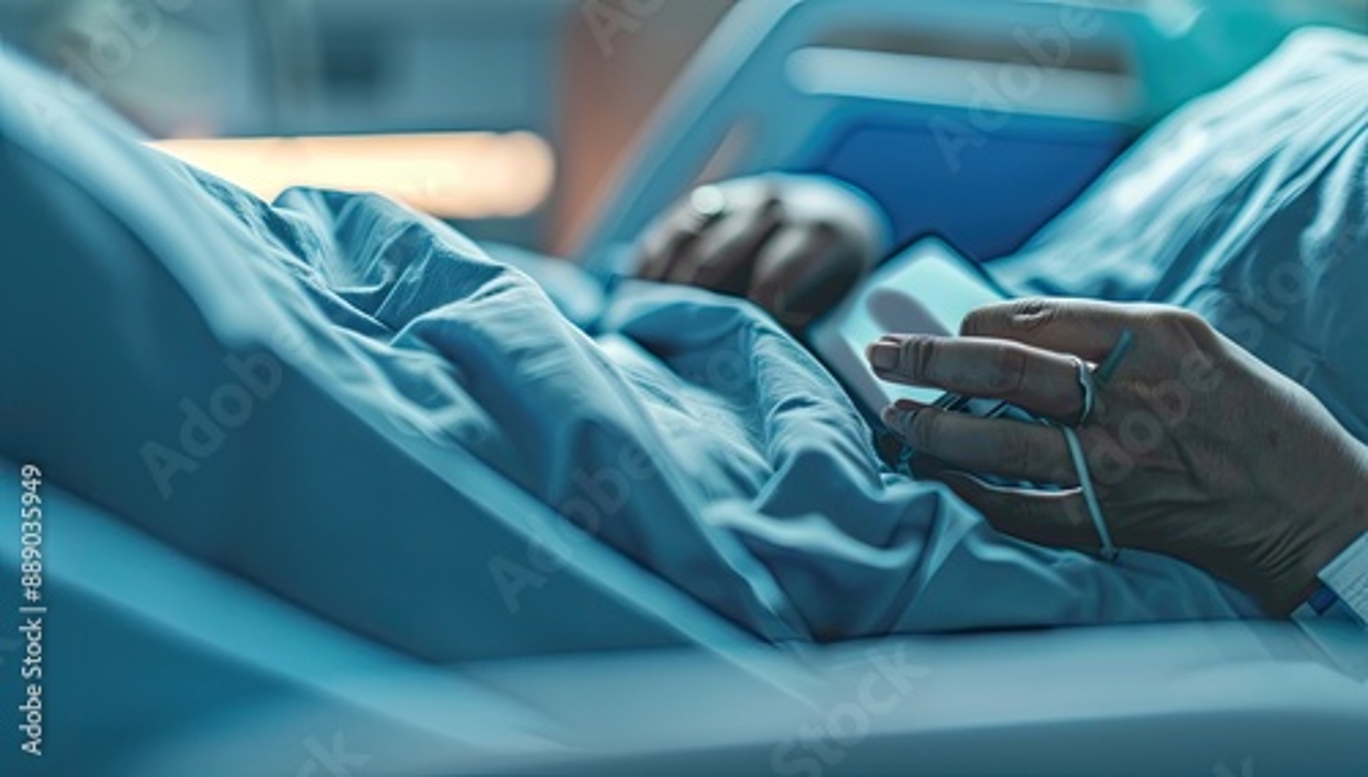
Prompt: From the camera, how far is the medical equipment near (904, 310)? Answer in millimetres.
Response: Looks like 886 mm.

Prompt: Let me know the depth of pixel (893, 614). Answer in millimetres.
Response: It's roughly 750 mm from the lens.

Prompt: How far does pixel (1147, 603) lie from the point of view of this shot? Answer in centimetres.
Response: 76.9 cm from the camera.

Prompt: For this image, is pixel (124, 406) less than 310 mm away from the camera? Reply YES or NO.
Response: NO

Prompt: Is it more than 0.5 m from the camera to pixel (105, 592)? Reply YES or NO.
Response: YES

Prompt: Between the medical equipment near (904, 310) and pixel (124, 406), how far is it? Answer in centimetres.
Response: Just about 31.3 cm.

